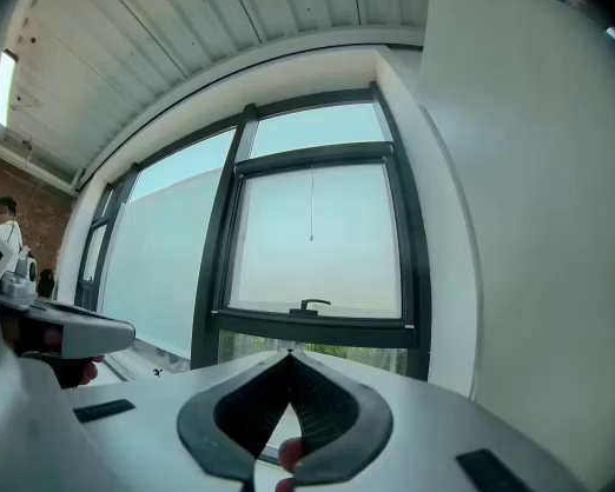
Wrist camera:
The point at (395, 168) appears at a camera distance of 76.1 centimetres.
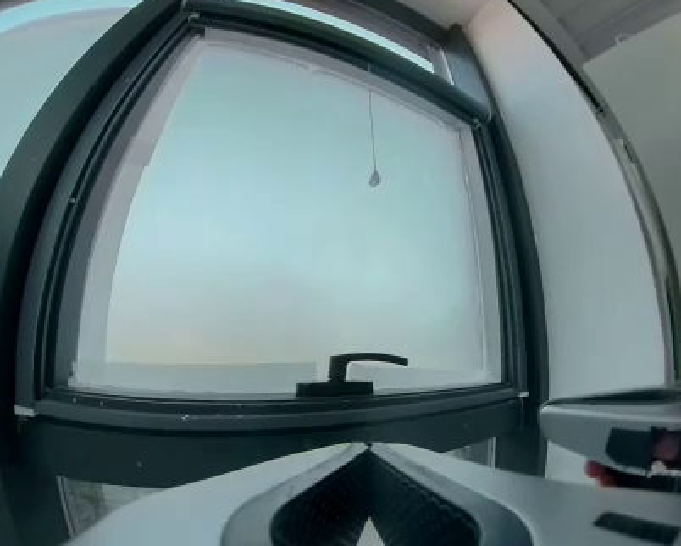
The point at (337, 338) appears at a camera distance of 39.7 centimetres.
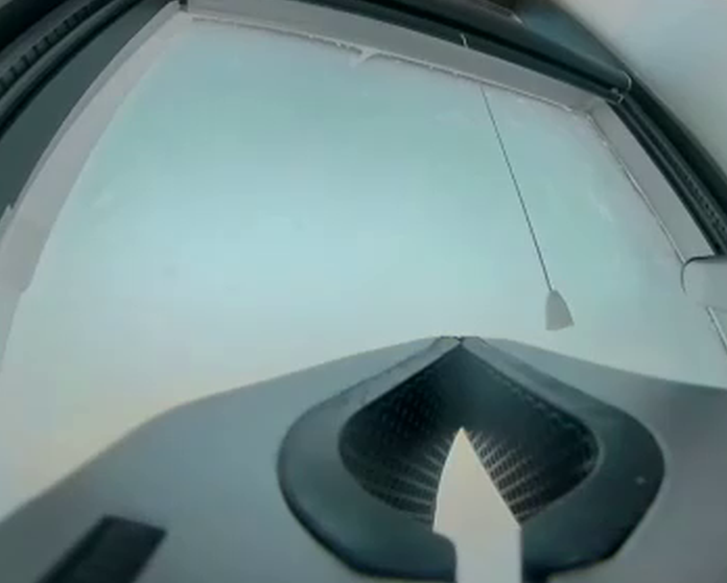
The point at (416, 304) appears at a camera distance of 23.7 centimetres.
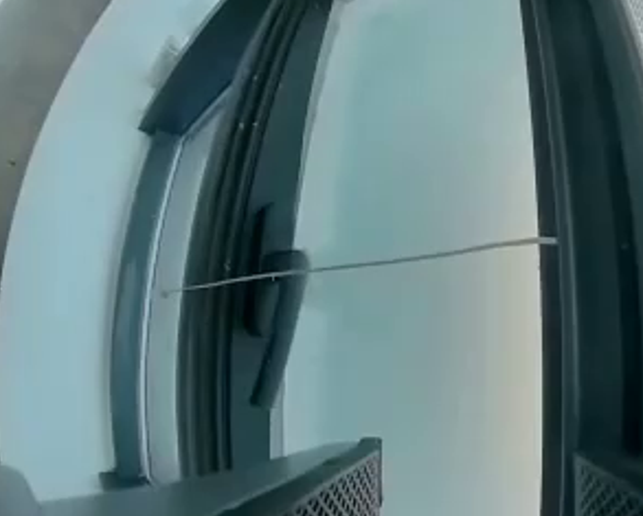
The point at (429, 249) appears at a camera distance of 20.9 centimetres.
